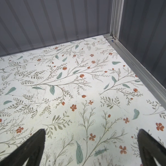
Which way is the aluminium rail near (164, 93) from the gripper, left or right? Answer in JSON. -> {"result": "right"}
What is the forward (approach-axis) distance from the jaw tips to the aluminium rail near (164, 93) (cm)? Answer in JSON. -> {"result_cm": 17.2}
